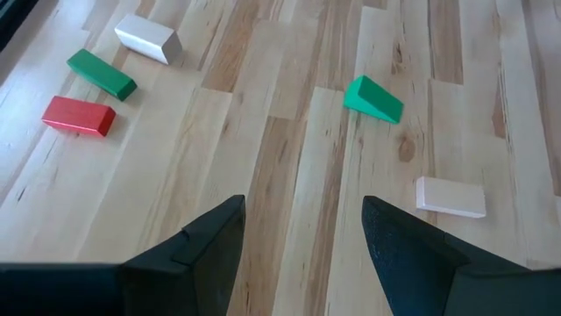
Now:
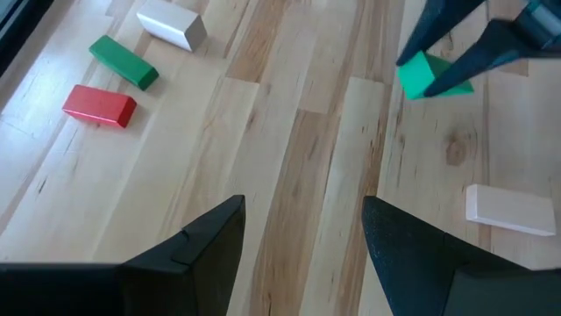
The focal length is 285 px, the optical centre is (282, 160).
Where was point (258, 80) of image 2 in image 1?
[231, 90]
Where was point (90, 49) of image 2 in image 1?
[68, 62]
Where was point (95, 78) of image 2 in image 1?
[74, 90]
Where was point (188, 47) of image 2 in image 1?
[164, 60]
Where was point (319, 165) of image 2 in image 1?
[289, 165]
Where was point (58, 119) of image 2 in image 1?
[36, 129]
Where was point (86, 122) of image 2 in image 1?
[65, 131]
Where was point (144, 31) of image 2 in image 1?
[121, 44]
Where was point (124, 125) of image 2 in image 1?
[105, 134]
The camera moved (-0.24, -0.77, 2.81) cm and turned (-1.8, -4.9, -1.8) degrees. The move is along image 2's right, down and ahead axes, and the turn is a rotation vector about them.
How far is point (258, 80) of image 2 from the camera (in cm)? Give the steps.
Same point in image 1: (231, 90)
Lens distortion: small
With the camera's turn undone = (231, 90) rotated by (1.8, 4.9, 1.8) degrees = (258, 80)
Shift in x = 258 − 258 = 0 px, too small to triangulate
Depth by eye ≈ 29.5 cm
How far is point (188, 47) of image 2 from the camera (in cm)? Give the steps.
Same point in image 1: (164, 60)
Lens distortion: small
With the camera's turn undone = (164, 60) rotated by (1.8, 4.9, 1.8) degrees = (194, 50)
Shift in x = 194 − 188 = 6 px, too small to triangulate
Depth by eye ≈ 30.3 cm
